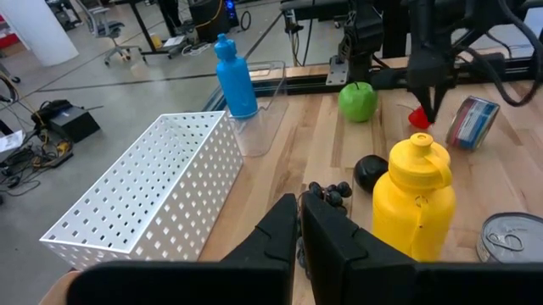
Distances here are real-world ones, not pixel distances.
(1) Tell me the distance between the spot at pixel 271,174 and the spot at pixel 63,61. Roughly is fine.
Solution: About 6335 mm, straight-line.
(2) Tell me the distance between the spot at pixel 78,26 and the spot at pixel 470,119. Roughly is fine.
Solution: About 7580 mm, straight-line.
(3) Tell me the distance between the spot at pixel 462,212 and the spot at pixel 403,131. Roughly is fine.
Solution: About 200 mm, straight-line.
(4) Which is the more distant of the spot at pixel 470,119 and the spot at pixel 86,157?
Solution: The spot at pixel 86,157 is deeper.
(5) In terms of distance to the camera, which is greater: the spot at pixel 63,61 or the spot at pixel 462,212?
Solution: The spot at pixel 63,61, it's more distant.
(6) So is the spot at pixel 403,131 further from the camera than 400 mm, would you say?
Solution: Yes
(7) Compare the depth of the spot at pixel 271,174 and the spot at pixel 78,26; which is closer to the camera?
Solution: The closer one is the spot at pixel 271,174.
